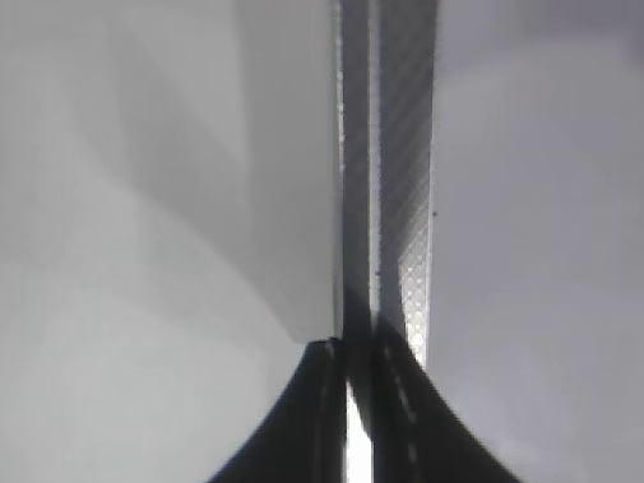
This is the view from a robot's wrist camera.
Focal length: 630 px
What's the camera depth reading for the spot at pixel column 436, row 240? 4.6 inches
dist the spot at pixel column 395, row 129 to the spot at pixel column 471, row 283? 1.4 inches
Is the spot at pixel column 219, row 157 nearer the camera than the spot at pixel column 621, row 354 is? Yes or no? Yes
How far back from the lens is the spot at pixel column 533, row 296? 4.9 inches
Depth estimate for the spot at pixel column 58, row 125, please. 4.2 inches
